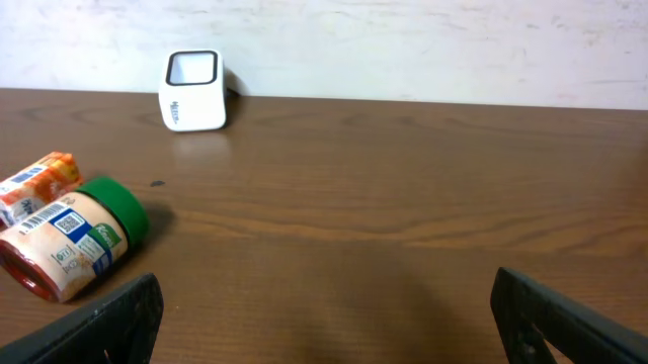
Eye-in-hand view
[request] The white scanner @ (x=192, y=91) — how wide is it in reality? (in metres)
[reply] 0.089
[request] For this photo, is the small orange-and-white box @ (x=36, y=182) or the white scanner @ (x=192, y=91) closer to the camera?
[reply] small orange-and-white box
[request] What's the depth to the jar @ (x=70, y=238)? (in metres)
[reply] 0.232
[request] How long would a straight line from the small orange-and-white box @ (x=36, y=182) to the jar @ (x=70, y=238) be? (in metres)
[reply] 0.117
